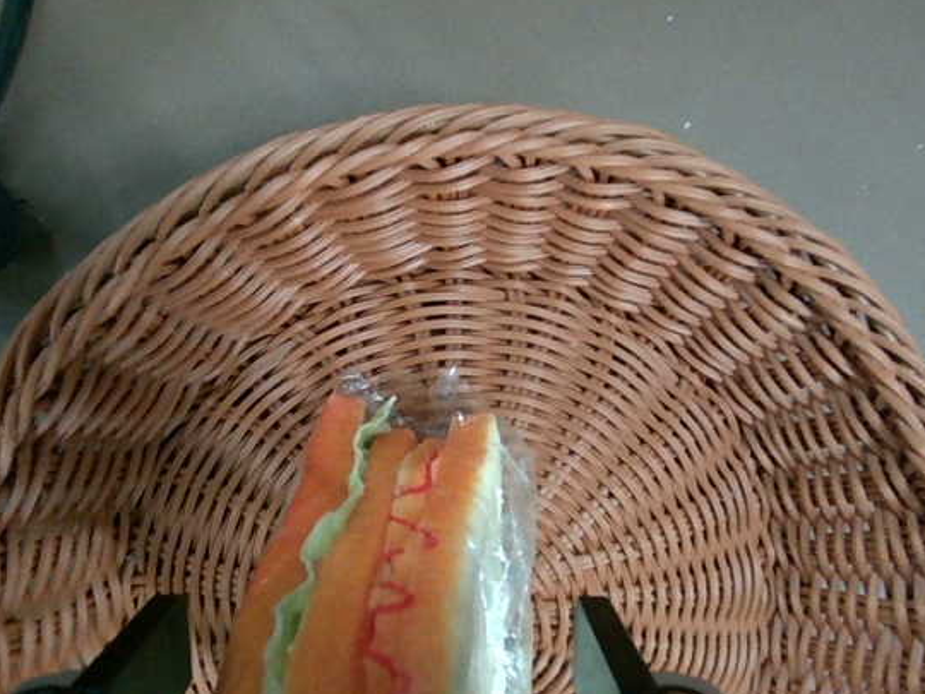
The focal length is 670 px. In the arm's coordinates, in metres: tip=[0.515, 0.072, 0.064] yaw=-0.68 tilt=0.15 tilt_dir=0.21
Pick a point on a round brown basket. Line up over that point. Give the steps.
Round brown basket: pixel (734, 415)
Spot straight below the gripper: (387, 610)
Gap right in the image ≈ 0.118 m
Gap up in the image ≈ 0.042 m
Image right, in the arm's axes = (cos(yaw), sin(yaw)) = (cos(-0.68), sin(-0.68)) = (0.778, -0.629)
Image up, in the arm's axes = (-sin(yaw), cos(yaw)) = (0.629, 0.778)
Move = gap right · image right + gap up · image up = 0.118 · (0.778, -0.629) + 0.042 · (0.629, 0.778) = (0.118, -0.042) m
New position = tip + move = (0.515, 0.072) + (0.118, -0.042) = (0.633, 0.030) m
Length of the move = √(0.118² + (-0.042)²) = 0.125 m
Lined up before moving (within 0.02 m)? 0.125 ≥ 0.02, so no
